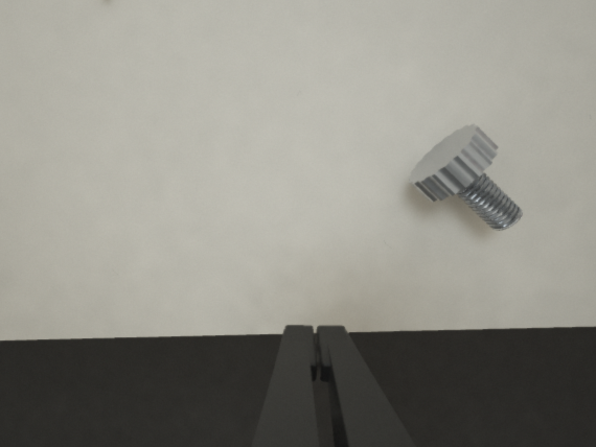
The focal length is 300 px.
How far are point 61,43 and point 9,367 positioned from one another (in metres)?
0.625

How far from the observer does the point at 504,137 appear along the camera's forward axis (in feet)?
0.393

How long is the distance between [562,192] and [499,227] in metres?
0.035

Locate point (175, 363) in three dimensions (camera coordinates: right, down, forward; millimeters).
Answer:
(-180, 205, 422)

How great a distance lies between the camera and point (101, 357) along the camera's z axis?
467mm

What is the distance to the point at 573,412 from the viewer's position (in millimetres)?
273

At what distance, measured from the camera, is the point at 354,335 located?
40.9 cm

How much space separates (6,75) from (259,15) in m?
0.139

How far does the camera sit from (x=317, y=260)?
0.154 m

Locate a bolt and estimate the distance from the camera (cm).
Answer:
(459, 170), 10.1 cm

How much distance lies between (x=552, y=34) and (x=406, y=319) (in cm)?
13.0

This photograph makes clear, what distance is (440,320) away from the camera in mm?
154

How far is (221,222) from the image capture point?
0.156 meters

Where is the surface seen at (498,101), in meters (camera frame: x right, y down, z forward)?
(0.075, -0.046, 0.116)

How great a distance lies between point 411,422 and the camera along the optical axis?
28.8 centimetres
